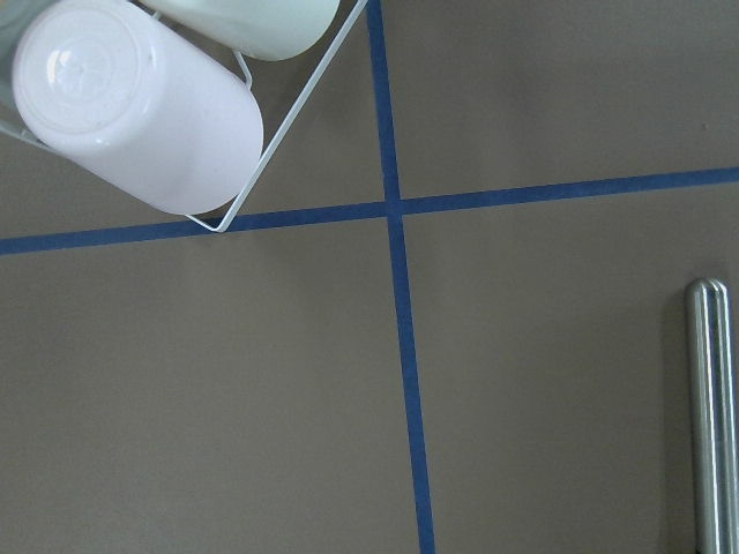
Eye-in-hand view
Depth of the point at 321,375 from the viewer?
0.347 m

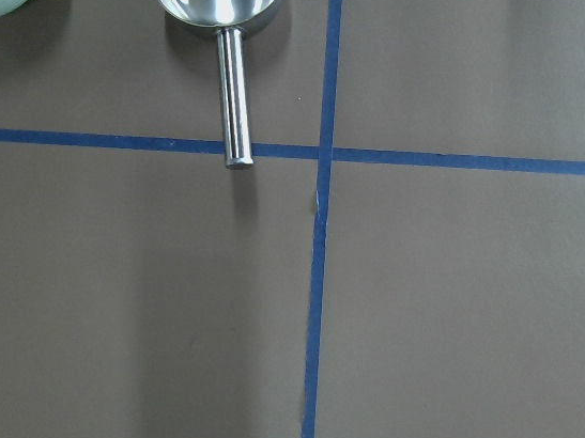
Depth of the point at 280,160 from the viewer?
0.378 m

